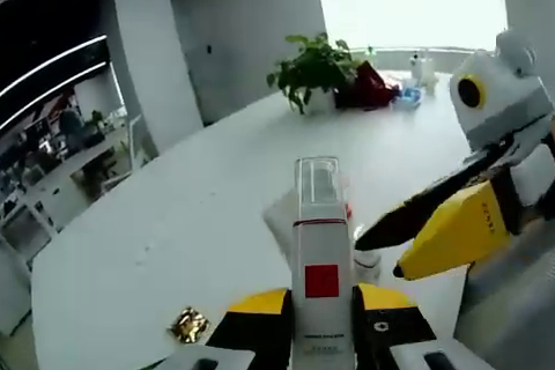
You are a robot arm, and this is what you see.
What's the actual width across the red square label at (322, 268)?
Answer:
Approx. 1.4 centimeters.
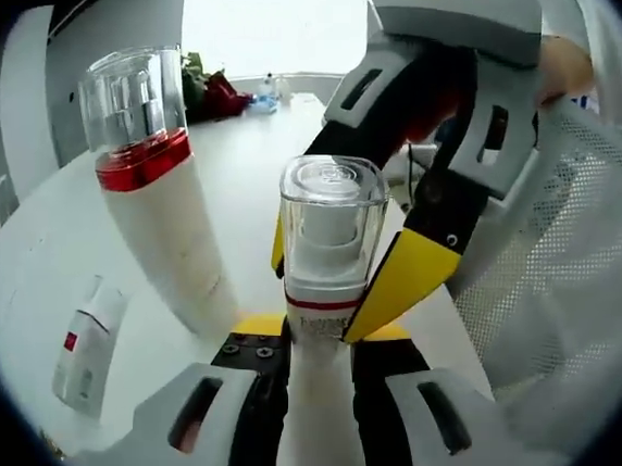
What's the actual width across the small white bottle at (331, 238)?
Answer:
Approx. 3.0 centimeters.
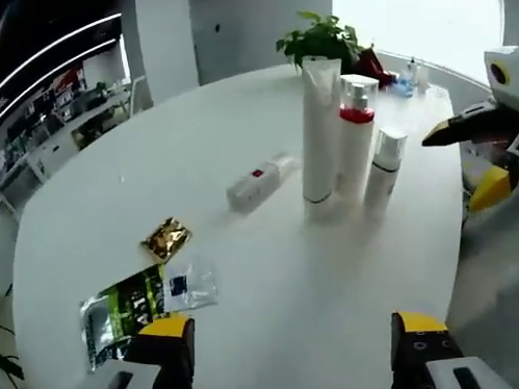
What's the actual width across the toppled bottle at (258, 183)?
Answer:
Approx. 4.3 centimeters.
